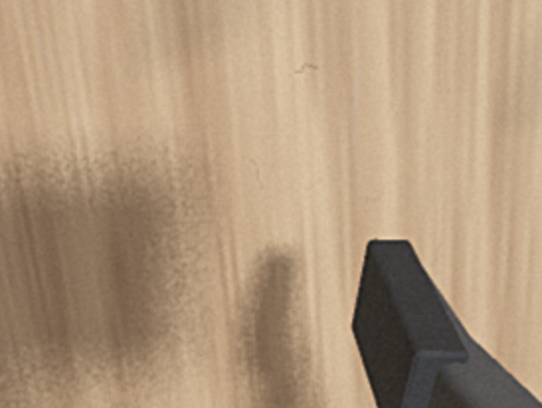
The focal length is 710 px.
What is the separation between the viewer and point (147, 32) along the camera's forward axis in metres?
0.14

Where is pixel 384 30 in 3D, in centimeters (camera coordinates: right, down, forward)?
(2.2, -3.3, 14.1)

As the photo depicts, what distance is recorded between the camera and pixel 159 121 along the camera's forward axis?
0.491 ft

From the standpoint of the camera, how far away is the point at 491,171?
0.492 feet

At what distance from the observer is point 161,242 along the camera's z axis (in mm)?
160

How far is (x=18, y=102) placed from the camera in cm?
14.9

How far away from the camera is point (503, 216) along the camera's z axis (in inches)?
6.04

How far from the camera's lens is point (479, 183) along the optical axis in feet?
0.50

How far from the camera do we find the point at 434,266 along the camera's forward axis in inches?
6.23

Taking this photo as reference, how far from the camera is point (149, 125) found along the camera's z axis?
0.15 meters
